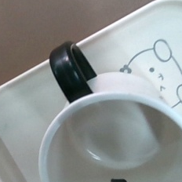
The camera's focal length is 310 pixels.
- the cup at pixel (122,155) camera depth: 27.1 cm
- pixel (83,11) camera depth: 24.6 cm
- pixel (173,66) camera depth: 25.2 cm
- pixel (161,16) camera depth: 24.2 cm
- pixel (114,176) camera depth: 26.7 cm
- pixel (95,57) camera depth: 25.2 cm
